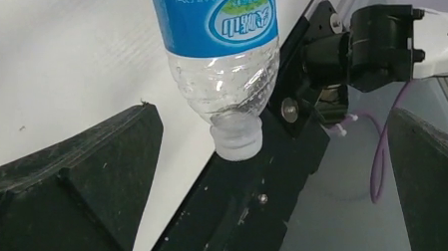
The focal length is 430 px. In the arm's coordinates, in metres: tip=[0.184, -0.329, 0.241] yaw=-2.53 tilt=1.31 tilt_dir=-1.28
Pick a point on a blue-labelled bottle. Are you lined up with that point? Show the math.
Blue-labelled bottle: at (215, 16)
Where the gripper would land, going straight down: (27, 146)
Offset right in the image ~ 0.010 m
Offset up in the image ~ 0.051 m
Image right, in the arm's axes = (cos(yaw), sin(yaw)) = (cos(-2.53), sin(-2.53)) = (-0.819, -0.574)
Image up, in the arm's axes = (-sin(yaw), cos(yaw)) = (0.574, -0.819)
Move = offset right * image right + offset up * image up = 0.010 * (-0.819, -0.574) + 0.051 * (0.574, -0.819) = (0.021, -0.048) m
Target = tip + move = (0.184, -0.329) + (0.021, -0.048) = (0.205, -0.377) m
Length of the move = sqrt(0.021**2 + (-0.048)**2) = 0.052 m
Lined up (within 0.02 m)? 0.052 >= 0.02, so no
